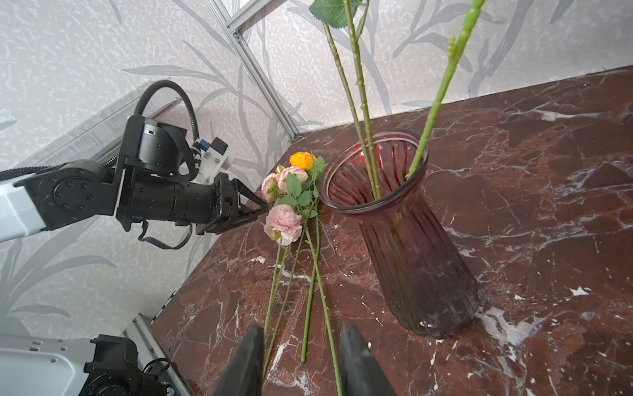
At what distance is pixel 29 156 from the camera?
509 millimetres

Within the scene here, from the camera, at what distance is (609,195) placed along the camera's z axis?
13.18 inches

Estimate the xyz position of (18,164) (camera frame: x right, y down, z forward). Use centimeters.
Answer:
(-62.0, -6.5, 49.7)

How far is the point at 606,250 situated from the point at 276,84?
2.806 ft

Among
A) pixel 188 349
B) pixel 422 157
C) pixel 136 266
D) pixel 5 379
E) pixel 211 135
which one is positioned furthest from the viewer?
pixel 211 135

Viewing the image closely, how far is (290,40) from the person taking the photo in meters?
0.743

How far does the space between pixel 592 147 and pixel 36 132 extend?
98.8cm

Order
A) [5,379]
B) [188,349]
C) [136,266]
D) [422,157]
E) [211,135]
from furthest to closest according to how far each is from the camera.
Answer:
[211,135] → [136,266] → [188,349] → [5,379] → [422,157]

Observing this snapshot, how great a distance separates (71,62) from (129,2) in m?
0.207

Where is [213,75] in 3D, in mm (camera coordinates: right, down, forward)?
(-326, -361, 785)

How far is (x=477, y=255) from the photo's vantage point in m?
0.359

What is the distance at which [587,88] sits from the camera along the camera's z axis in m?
0.453

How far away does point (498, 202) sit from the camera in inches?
15.51

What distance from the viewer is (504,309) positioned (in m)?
0.307

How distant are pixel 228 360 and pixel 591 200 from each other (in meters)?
0.548

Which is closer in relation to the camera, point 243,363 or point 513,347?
point 243,363

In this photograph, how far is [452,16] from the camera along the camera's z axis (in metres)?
0.533

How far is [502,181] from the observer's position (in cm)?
41.5

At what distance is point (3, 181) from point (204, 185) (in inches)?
8.35

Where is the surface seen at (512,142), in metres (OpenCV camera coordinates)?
(0.324, -0.089, 0.456)

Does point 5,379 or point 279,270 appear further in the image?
point 279,270

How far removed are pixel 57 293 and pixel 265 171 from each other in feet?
2.053

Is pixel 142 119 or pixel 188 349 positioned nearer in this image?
pixel 142 119
